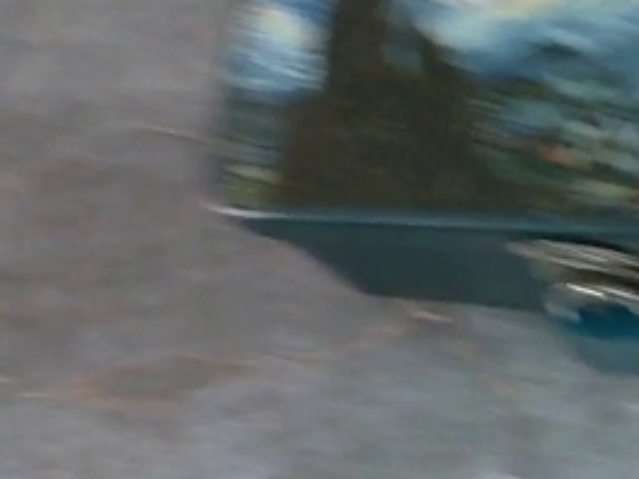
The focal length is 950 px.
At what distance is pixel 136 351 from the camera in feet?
1.05

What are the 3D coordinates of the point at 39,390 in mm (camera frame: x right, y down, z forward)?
(-102, 55, 335)

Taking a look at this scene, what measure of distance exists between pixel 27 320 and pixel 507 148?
0.22 metres

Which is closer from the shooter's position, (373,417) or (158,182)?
(373,417)

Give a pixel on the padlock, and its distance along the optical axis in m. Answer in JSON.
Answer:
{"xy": [623, 320], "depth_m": 0.224}

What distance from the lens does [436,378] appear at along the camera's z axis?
0.27 m

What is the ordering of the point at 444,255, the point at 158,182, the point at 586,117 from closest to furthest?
the point at 586,117 → the point at 444,255 → the point at 158,182

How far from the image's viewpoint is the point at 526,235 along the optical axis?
19.5 centimetres

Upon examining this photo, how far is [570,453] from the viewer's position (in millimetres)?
245

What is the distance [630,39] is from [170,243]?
17.8 cm

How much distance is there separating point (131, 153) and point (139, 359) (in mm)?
81

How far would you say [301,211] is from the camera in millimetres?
217

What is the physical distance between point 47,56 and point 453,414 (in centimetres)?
23.6

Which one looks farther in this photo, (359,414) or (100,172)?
(100,172)

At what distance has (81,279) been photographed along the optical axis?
1.128 feet

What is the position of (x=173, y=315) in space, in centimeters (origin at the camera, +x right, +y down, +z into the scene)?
(-5.0, 2.6, 31.8)

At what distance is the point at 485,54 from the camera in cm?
20.7

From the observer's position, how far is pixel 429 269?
9.50 inches
